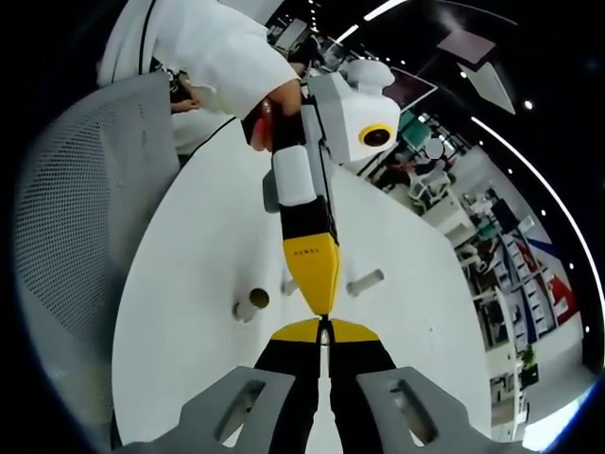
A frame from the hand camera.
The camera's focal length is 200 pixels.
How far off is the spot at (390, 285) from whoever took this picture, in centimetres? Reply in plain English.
The distance from the camera to the spot at (390, 285) is 39.9 centimetres.
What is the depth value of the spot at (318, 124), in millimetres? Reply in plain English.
From the lens, the spot at (318, 124) is about 123 millimetres away.
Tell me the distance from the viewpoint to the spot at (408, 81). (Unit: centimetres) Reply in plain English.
The spot at (408, 81) is at a depth of 52.0 centimetres.
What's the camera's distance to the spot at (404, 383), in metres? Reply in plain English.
Relative to the camera, the spot at (404, 383) sits at a depth of 0.046 metres.
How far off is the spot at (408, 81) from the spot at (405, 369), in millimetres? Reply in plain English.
Taking depth into account, the spot at (405, 369) and the spot at (408, 81) are 814 millimetres apart.
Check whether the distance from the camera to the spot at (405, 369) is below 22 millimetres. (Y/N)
N
